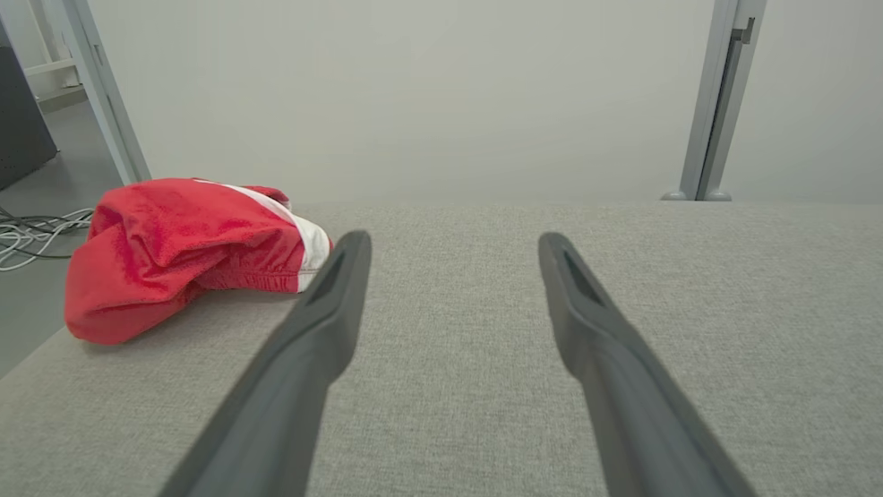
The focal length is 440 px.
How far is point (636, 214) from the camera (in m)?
0.397
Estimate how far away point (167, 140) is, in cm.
78.9
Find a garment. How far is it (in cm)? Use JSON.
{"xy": [192, 235], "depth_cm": 27.1}
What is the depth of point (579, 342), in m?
0.078
